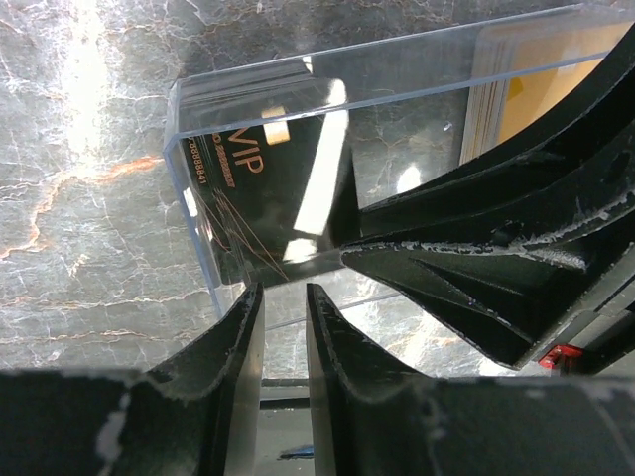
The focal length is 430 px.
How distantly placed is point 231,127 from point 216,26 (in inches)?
1.98

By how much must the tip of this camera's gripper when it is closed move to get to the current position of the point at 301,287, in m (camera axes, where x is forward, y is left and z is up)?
(0.108, -0.001, -0.010)

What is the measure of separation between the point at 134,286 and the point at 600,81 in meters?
0.219

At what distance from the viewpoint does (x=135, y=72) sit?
6.62 inches

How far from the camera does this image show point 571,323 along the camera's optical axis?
13.0 cm

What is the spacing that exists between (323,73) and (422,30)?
54 millimetres

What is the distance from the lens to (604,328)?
0.129m

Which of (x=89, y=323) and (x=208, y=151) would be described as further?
(x=89, y=323)

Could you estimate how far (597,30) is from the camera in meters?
0.203

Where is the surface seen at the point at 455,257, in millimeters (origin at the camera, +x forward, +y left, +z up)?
(151, -47, -7)

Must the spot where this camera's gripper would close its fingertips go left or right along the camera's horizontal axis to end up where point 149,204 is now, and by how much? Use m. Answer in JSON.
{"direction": "left", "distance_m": 0.070}

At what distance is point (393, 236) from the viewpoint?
162mm

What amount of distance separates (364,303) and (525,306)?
0.146 meters

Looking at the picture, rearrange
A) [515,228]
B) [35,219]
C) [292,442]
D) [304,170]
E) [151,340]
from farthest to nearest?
[292,442]
[151,340]
[35,219]
[304,170]
[515,228]

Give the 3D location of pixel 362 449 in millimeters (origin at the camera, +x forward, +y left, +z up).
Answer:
(52, -5, -26)

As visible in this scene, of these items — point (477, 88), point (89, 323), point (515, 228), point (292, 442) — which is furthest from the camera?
point (292, 442)

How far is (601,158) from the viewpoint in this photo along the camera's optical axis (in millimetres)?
102

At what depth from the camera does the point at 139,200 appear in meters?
0.201

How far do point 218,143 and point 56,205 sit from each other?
0.307 feet

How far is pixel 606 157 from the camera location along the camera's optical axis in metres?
0.100

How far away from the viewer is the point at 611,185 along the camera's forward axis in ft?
0.310

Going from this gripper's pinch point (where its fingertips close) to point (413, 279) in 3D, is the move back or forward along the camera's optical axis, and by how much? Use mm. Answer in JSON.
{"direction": "forward", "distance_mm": 24}

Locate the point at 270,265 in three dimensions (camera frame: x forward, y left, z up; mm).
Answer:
(197, 22, -13)

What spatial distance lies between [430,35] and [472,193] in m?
0.084

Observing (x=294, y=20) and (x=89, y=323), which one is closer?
(x=294, y=20)

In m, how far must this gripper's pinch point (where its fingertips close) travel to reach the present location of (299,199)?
0.047

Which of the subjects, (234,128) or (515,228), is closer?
(515,228)
